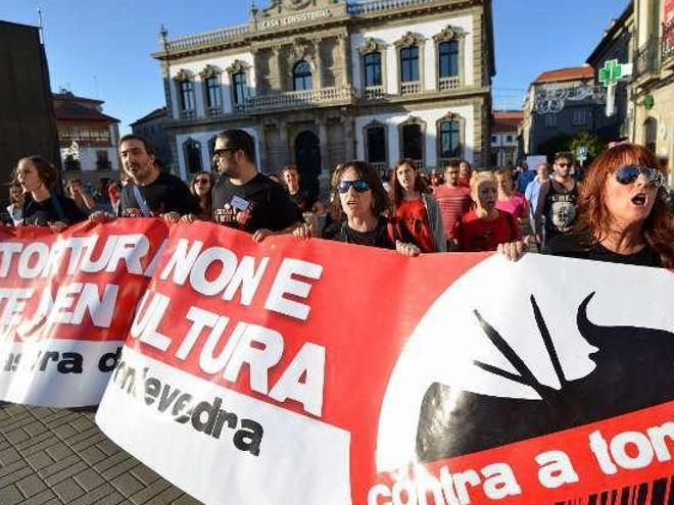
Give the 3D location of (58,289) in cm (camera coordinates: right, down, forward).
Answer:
(-201, 27, 335)

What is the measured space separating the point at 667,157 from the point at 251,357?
14633 millimetres

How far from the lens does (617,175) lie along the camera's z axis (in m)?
1.83

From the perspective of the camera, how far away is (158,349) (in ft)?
8.69

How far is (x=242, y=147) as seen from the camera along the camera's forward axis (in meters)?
3.27

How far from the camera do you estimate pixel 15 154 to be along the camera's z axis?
989cm

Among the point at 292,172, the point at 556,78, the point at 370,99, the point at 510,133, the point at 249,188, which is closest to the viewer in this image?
the point at 249,188

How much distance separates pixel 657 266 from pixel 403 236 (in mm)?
1331

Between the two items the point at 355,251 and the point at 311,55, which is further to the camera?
the point at 311,55

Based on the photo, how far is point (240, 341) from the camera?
2.35 meters

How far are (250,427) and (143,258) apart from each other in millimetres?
1586

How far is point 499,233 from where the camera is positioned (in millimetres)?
3961

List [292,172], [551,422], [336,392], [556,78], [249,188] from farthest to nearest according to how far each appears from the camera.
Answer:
[556,78]
[292,172]
[249,188]
[336,392]
[551,422]

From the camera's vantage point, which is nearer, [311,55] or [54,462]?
[54,462]

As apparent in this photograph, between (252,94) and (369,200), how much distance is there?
3118 centimetres

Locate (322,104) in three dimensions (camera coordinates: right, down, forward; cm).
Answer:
(-91, -951, 2883)

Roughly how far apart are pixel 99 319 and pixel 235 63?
31.9 metres

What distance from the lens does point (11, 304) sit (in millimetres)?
3493

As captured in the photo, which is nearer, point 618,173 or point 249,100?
point 618,173

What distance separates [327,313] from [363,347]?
262 mm

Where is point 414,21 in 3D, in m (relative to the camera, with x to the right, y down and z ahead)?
(4.69, -13.97, 26.89)

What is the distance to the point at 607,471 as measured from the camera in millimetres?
1504

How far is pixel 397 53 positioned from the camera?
27559mm
